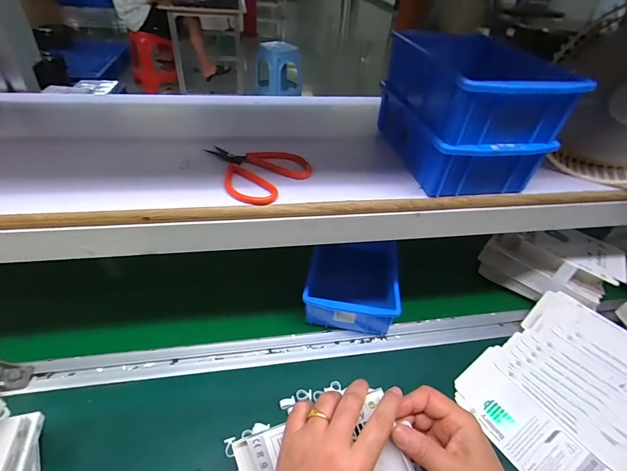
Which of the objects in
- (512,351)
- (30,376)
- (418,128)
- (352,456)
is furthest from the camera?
(512,351)

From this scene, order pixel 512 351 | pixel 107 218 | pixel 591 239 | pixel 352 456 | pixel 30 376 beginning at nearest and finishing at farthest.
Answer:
pixel 352 456 < pixel 107 218 < pixel 30 376 < pixel 512 351 < pixel 591 239

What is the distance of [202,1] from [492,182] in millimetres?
2626

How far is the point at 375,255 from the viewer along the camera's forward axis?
594mm

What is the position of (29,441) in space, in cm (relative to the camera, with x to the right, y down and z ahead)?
(-26.7, 19.3, 33.1)

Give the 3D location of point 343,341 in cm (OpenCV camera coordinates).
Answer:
(4.3, 15.3, 50.7)

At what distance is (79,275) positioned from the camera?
680 millimetres

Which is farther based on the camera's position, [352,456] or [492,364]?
[492,364]

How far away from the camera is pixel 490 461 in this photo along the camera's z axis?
29.5 cm

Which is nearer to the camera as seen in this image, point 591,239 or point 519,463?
point 519,463

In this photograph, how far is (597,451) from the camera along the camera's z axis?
392mm

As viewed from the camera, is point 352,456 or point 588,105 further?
point 588,105

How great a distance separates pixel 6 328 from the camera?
0.605 m

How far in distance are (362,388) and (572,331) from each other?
357 millimetres

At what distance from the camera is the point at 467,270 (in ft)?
2.059

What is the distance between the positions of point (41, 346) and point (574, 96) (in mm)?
853

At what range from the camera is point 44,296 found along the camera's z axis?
64.7cm

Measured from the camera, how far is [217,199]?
38.3cm

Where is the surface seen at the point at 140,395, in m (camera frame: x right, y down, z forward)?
(-0.209, 0.193, 0.426)

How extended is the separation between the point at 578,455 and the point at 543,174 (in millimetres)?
336

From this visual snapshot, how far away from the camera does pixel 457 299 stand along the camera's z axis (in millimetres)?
656

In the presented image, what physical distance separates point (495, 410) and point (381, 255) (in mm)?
262

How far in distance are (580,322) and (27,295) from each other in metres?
0.896
